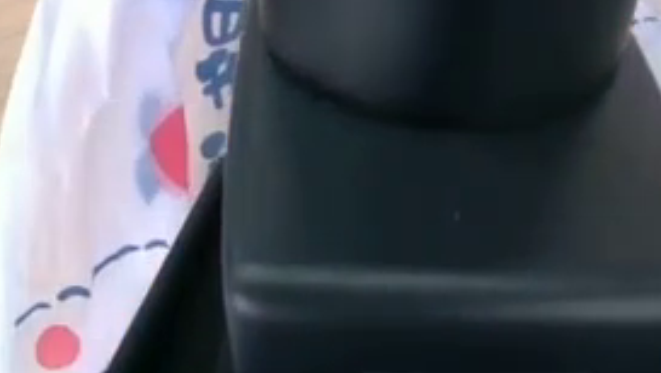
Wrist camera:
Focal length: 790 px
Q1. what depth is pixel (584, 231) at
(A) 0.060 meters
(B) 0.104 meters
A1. A

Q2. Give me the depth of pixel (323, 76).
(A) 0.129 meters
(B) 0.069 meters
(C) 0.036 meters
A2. B

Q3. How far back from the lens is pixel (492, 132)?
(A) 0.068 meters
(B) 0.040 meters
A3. A

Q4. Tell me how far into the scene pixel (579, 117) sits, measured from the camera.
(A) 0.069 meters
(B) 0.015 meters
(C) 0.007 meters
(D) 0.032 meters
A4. A

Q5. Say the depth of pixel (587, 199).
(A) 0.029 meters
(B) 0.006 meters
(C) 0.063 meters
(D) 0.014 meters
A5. C

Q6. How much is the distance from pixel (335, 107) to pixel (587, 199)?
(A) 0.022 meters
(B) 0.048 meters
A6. A

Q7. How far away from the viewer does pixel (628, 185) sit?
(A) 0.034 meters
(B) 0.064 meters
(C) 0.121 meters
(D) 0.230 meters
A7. B

